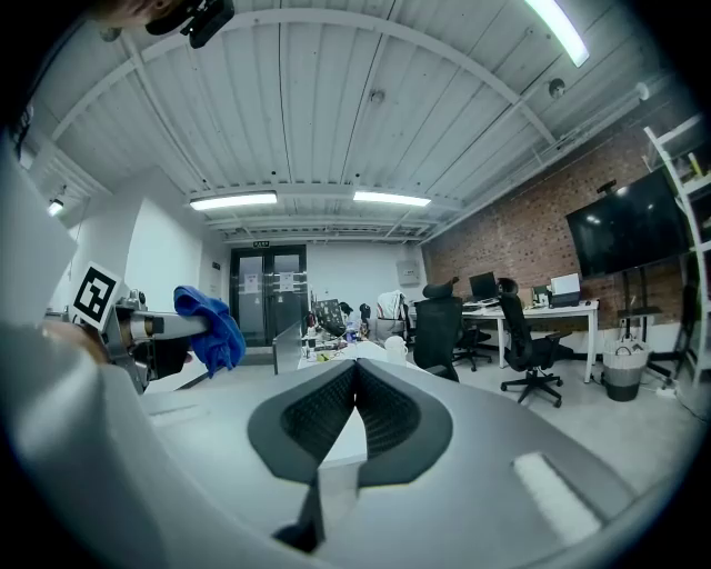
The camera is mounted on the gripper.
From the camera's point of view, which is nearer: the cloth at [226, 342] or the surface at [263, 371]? the cloth at [226, 342]
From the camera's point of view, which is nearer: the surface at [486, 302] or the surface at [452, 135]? the surface at [452, 135]
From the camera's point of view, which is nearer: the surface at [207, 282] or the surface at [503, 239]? the surface at [503, 239]
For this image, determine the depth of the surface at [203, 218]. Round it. 238 centimeters
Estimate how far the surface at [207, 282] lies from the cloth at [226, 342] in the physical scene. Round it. 358 centimeters
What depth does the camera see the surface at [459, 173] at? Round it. 218 centimeters
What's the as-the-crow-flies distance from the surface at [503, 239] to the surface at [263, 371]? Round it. 457 centimeters
